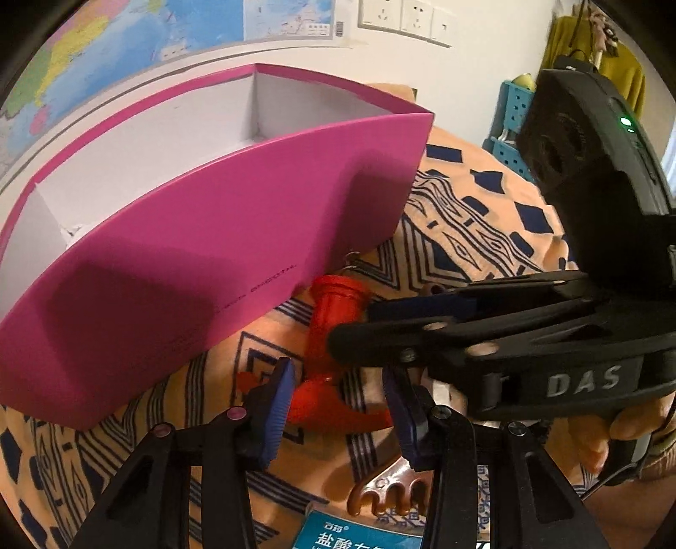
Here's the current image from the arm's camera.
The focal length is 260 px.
[request] Compute the depth of the spot at pixel <249, 127> in camera coordinates.
[reply] 0.264 meters
[request] In this picture, how far from the camera is the spot at pixel <363, 202>?
[reply] 0.140 meters
[request] Taking the spot at pixel <439, 363> as the reference, how far behind it is the spot at pixel <320, 297> in depth?
[reply] 0.067 meters
[request] Tell me the distance between the camera and the spot at pixel <438, 373>.
[reply] 0.074 meters
[request] Range to the spot at pixel <249, 421>?
[reply] 0.074 meters
[request] Say the depth of the spot at pixel <412, 482>.
[reply] 0.099 meters
[request] Find the distance between the spot at pixel <438, 373> and the spot at pixel <249, 421>.
[reply] 0.062 meters
